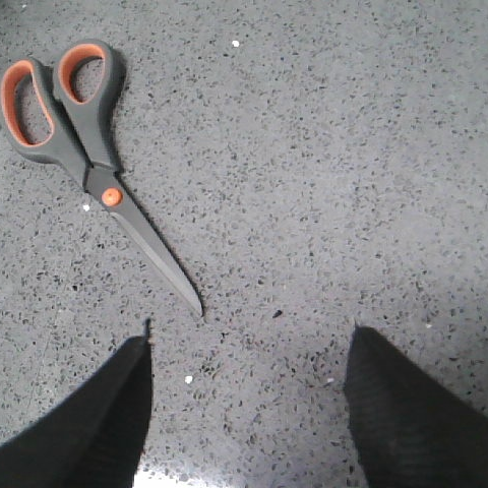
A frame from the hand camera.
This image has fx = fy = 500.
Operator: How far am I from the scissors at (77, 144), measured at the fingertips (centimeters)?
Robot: 20
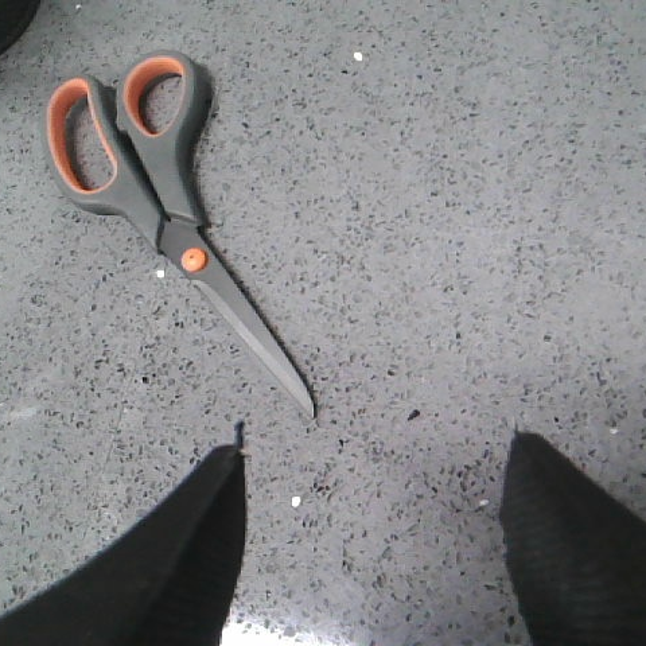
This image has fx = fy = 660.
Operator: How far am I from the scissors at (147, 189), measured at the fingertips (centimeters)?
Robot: 21
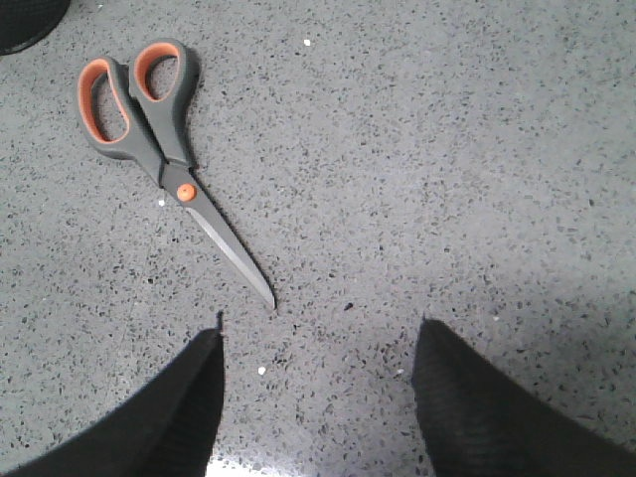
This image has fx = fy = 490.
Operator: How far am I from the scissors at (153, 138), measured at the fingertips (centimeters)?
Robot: 21
